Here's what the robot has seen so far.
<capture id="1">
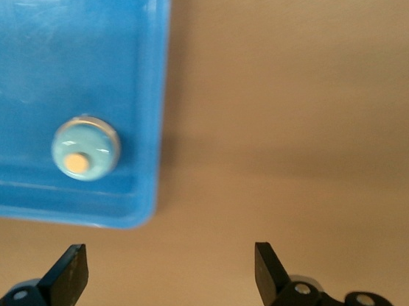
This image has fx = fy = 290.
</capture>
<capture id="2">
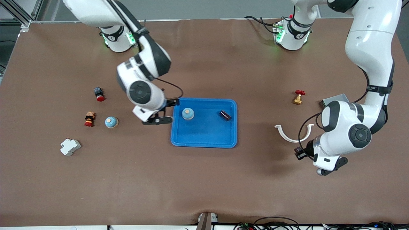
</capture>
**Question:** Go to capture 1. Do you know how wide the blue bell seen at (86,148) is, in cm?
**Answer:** 6.4 cm

